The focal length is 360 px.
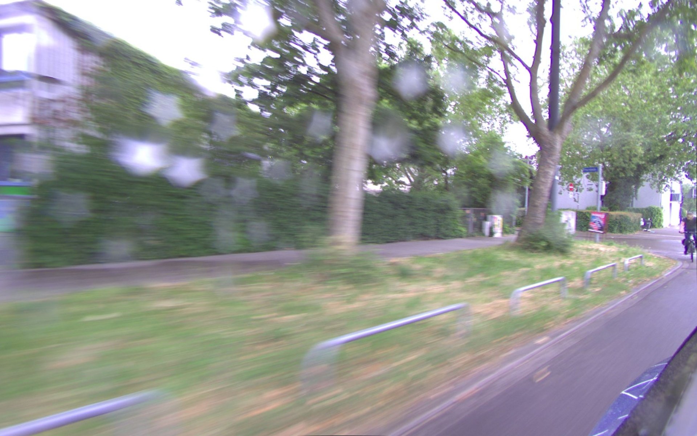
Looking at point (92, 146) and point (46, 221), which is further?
point (92, 146)

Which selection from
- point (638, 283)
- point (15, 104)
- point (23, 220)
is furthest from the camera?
point (15, 104)

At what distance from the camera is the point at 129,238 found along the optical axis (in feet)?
25.2

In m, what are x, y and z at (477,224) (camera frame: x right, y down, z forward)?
(6.37, 0.50, 17.17)

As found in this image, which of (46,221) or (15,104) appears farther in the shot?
(15,104)

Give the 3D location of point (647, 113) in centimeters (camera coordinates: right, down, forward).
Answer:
(2066, -654, 2456)

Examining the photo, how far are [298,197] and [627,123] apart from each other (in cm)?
2901

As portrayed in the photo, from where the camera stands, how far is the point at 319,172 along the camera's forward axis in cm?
1108

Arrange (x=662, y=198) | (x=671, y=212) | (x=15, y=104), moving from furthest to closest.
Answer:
(x=671, y=212), (x=662, y=198), (x=15, y=104)

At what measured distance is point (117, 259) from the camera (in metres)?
7.49

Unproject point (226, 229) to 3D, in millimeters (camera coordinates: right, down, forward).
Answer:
(-2939, 368, 9055)

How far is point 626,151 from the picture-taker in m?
24.3

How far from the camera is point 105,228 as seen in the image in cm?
733

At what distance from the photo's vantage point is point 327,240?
6.81 m

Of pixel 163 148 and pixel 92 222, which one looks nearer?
pixel 92 222

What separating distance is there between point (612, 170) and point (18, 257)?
35422 mm

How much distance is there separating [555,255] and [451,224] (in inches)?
182

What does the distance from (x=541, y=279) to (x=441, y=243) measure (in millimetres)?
5367

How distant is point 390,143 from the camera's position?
10735 millimetres

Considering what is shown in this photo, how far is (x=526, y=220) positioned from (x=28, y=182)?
13797 millimetres

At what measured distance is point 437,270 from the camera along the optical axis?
802 cm

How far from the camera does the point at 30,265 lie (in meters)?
6.67

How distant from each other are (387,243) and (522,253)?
428 cm
